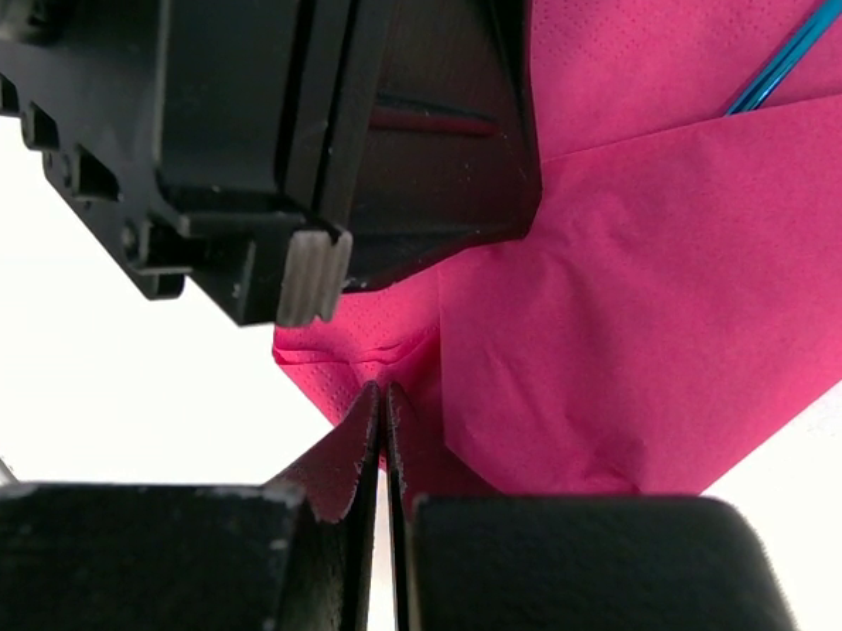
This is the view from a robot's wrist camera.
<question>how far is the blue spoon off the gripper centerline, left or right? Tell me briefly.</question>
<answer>8.4 centimetres right to line up with the blue spoon.</answer>
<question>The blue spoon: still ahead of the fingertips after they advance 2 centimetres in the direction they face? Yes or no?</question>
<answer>Yes.</answer>
